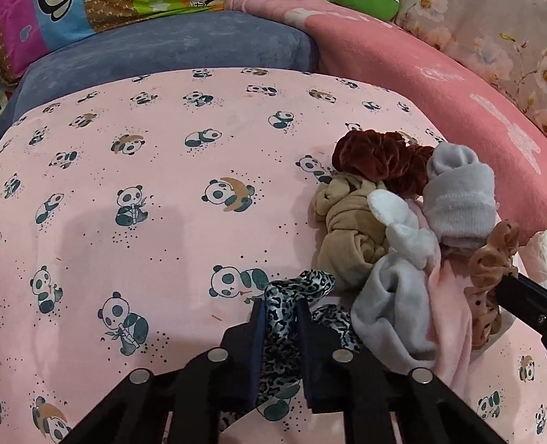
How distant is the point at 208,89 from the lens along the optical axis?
0.26 metres

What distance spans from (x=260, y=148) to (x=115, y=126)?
0.15 metres

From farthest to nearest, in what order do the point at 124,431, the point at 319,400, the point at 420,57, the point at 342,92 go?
the point at 420,57, the point at 342,92, the point at 319,400, the point at 124,431

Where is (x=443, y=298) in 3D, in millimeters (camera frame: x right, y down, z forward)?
(69, 30, 86)

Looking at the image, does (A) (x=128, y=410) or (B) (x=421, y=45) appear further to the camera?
(B) (x=421, y=45)

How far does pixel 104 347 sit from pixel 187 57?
479mm

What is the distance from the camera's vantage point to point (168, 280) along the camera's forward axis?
0.14 m

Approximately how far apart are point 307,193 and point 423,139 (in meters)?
0.21

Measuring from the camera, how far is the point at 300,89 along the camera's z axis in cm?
29.1

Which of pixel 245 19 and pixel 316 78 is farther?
pixel 245 19

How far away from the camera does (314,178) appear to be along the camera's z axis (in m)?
0.20

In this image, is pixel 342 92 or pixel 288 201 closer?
pixel 288 201

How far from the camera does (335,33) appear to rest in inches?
18.92

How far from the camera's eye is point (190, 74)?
28.6 cm

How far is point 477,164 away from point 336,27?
0.58 meters

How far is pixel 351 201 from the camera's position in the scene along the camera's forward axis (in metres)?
0.14

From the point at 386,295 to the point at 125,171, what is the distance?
198 millimetres

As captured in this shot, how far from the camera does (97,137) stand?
0.667 feet

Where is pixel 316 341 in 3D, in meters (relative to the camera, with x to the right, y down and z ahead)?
(0.015, 0.043, 0.085)

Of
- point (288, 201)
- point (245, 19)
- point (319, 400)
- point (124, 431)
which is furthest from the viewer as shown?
point (245, 19)

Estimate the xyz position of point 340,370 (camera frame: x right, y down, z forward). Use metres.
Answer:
(0.020, 0.045, 0.069)

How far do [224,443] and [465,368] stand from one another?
119 millimetres

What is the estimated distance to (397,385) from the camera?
62 millimetres
